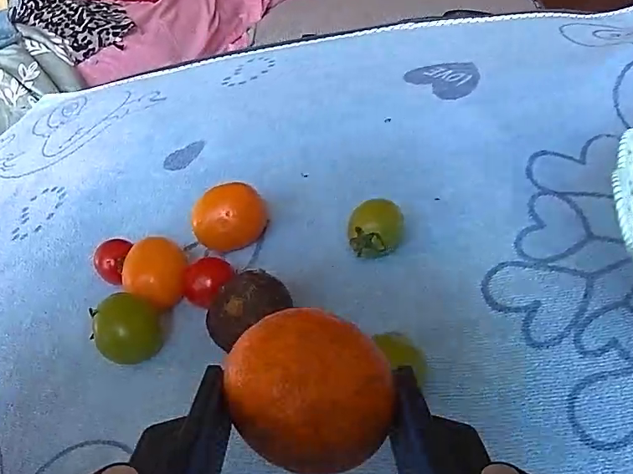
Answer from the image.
### How wide is the smaller orange near [229, 216] from the gripper's point of view?
A. 9.1 centimeters
B. 4.2 centimeters
B

### please estimate depth for the dark brown fruit near [252, 295]
A. 45.3 centimeters
B. 22.3 centimeters
C. 91.8 centimeters
D. 186.3 centimeters
B

### How far does the camera sit from the smaller orange near [229, 216]?
A. 17.6 centimeters
B. 27.4 centimeters
C. 42.8 centimeters
D. 66.7 centimeters
B

